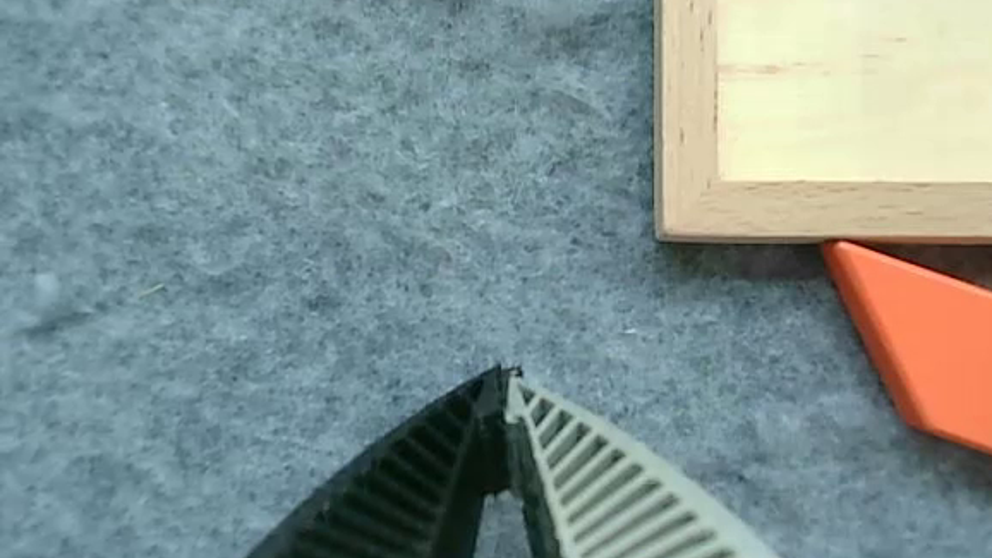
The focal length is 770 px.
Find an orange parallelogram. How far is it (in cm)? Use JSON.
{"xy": [980, 366], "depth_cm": 12.6}
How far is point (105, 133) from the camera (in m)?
0.137
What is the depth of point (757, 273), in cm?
13.6
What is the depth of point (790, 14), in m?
0.139
